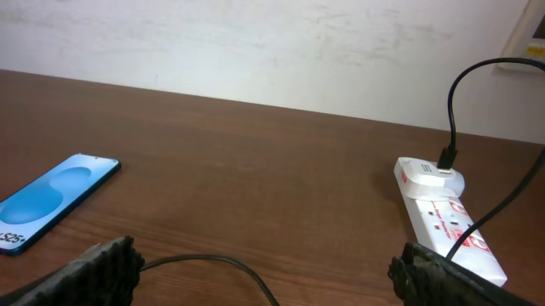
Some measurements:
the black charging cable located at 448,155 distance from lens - 333 mm
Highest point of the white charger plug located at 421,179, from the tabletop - 59 mm
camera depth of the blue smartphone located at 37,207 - 300 mm
